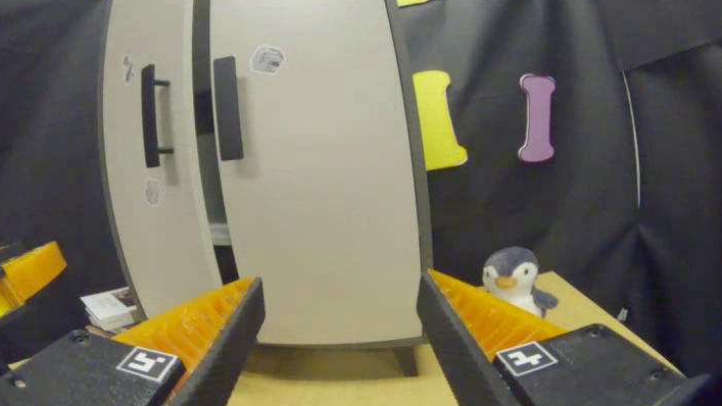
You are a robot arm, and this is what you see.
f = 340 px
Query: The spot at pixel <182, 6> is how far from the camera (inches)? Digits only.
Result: 13.6
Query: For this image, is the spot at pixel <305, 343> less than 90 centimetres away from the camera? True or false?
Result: True
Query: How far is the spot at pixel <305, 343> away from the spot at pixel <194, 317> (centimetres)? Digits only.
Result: 39.5
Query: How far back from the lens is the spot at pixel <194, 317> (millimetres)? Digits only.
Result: 111
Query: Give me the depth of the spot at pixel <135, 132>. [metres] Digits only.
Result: 0.394
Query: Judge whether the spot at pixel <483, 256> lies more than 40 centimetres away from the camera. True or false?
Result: True
